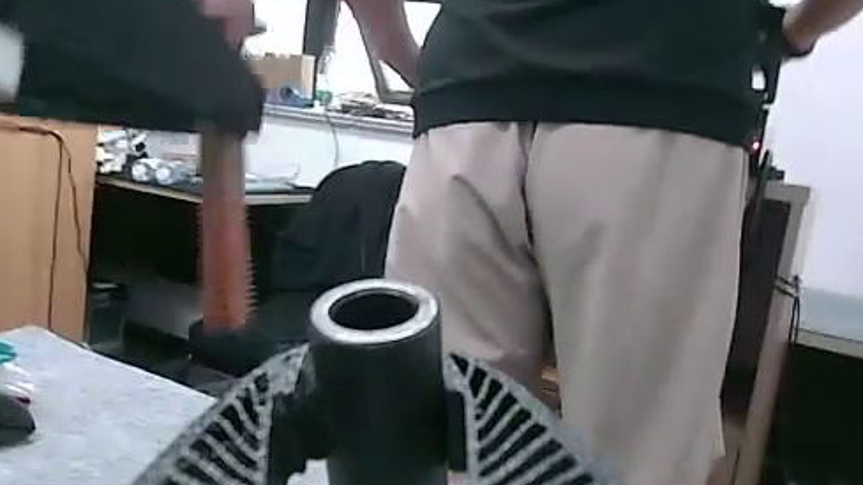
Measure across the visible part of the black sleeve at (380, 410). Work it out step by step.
Actual size ≈ 2.0 cm
Opposite edges: (313, 415), (445, 406)
Size in pixels = √((445 - 313)² + (415 - 406)²) = 132 px
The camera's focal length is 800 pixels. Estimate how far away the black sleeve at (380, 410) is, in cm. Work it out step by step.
Distance = focal length × actual size / size in pixels = 800 × 2.0 / 132 = 12.1 cm
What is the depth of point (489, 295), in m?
0.797
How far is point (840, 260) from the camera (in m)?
1.730
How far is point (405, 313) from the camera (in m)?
0.130
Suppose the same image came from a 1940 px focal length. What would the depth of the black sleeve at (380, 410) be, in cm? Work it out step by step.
Distance = focal length × actual size / size in pixels = 1940 × 2.0 / 132 = 29.4 cm
